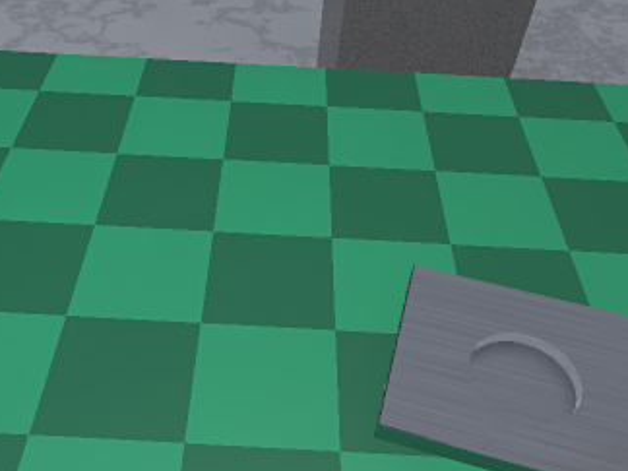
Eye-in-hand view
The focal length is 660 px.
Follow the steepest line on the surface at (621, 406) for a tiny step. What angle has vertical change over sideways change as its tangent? 0°
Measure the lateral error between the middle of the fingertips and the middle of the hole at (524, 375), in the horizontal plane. 114 mm
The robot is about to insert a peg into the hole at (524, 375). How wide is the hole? 37 mm
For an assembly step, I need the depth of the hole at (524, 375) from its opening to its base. 5 mm
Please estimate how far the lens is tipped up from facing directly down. 47°
